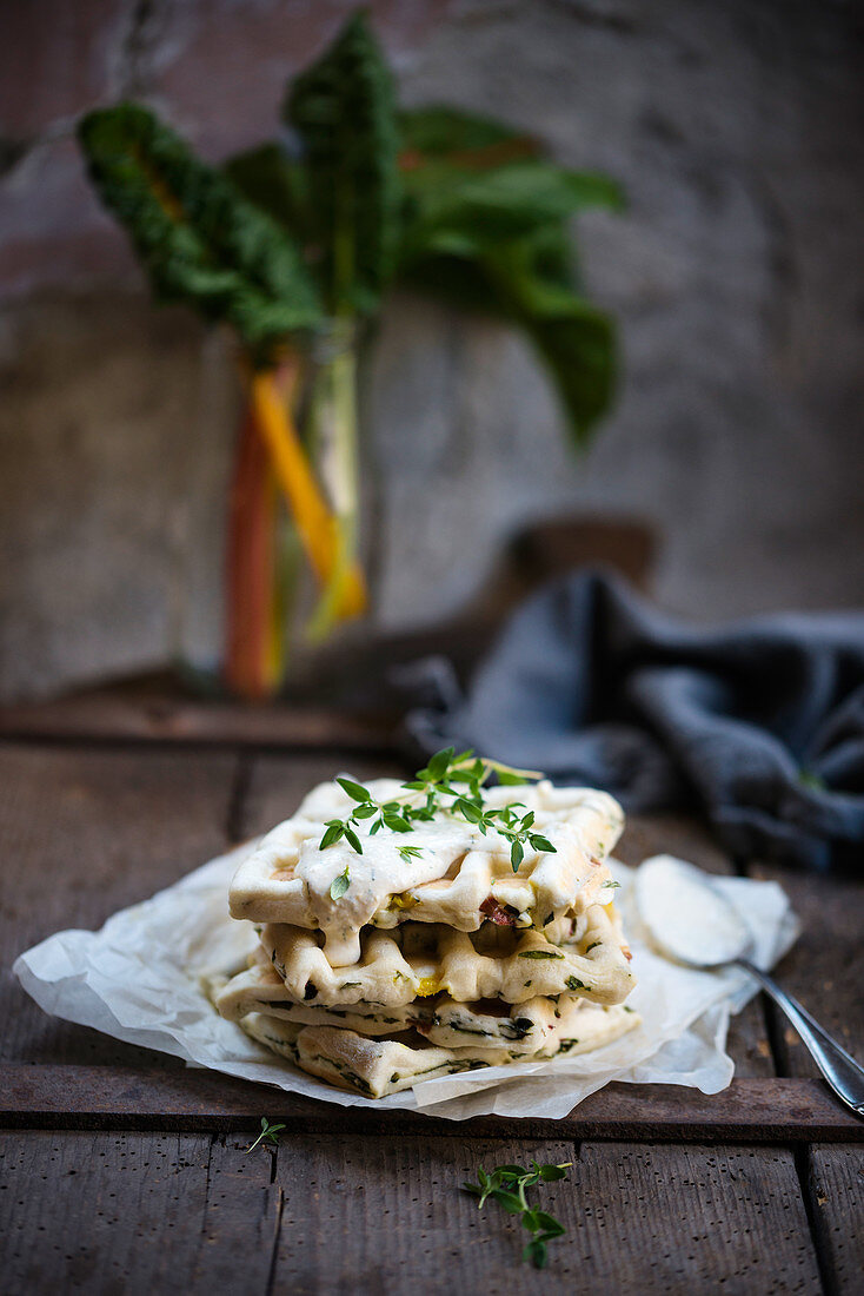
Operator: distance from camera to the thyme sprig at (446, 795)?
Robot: roughly 0.559 m
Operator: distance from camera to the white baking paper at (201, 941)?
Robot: roughly 0.574 m
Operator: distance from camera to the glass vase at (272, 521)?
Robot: roughly 0.795 m
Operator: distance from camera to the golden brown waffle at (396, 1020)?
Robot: roughly 0.507 m
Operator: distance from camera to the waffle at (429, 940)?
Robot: roughly 0.518 m
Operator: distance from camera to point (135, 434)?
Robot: roughly 0.872 m
